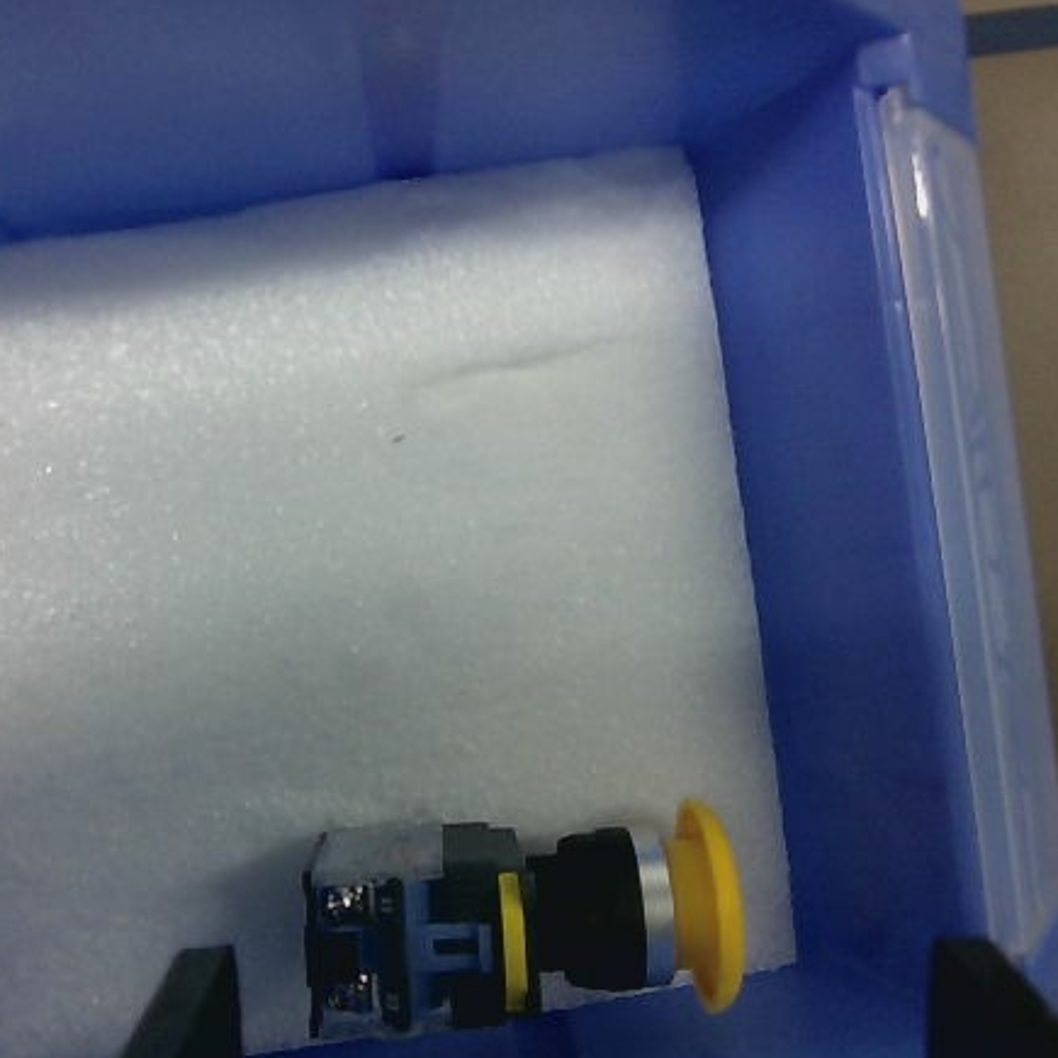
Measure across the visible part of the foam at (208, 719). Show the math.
Real size ≈ 16.6 cm
Endpoints: (128, 235), (263, 1048)
Size in the image = √((263 − 128)² + (1048 − 235)²) = 824 px
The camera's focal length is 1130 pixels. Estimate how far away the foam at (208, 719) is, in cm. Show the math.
Depth = focal length × real size / size in the image = 1130 × 16.6 / 824 = 22.8 cm
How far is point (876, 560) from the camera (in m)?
0.205
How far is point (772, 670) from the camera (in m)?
0.234
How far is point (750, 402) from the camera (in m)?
0.227
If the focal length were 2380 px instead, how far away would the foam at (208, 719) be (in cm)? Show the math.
Depth = focal length × real size / size in the image = 2380 × 16.6 / 824 = 47.9 cm
